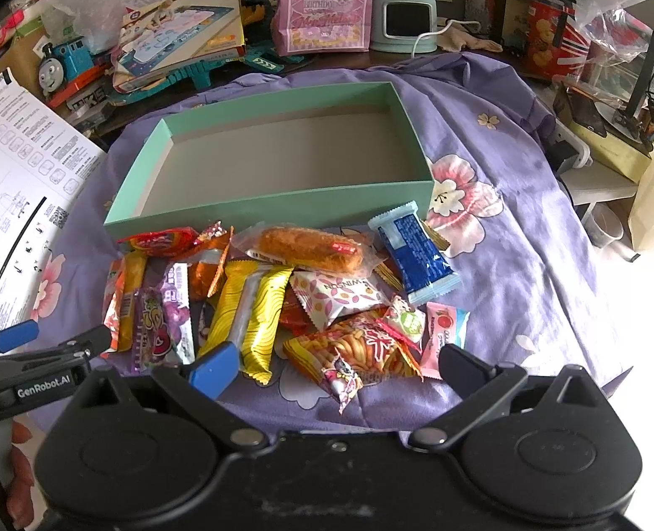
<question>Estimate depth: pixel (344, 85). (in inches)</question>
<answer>about 13.9 inches</answer>
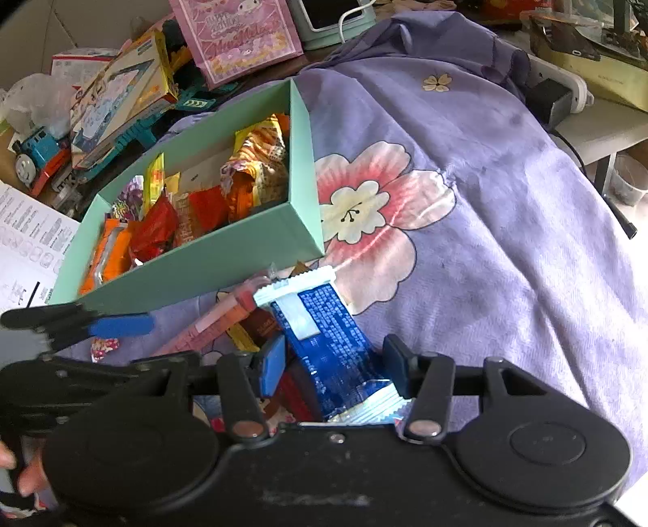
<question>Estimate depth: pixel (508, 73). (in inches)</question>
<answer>about 11.6 inches</answer>
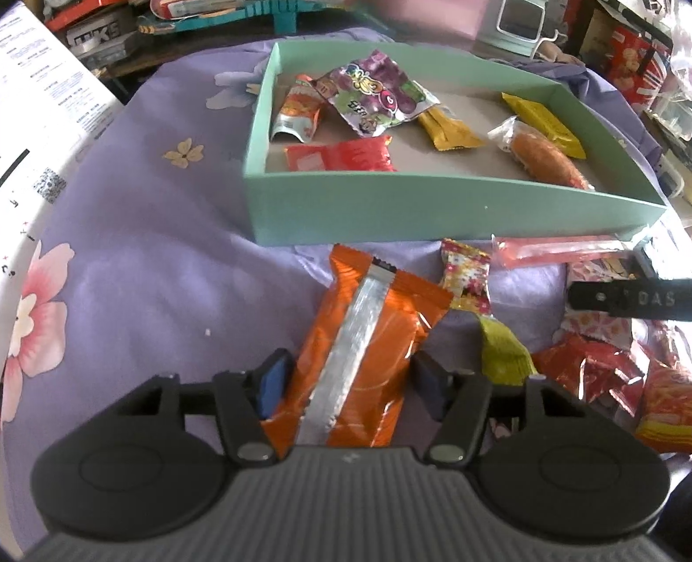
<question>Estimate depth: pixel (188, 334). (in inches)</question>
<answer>about 6.7 inches</answer>
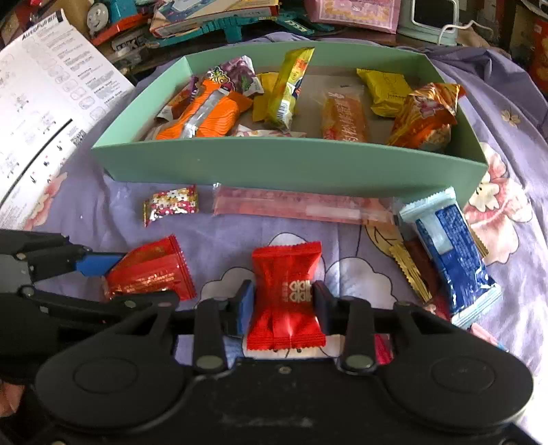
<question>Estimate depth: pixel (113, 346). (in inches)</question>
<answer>about 2.1 inches</answer>
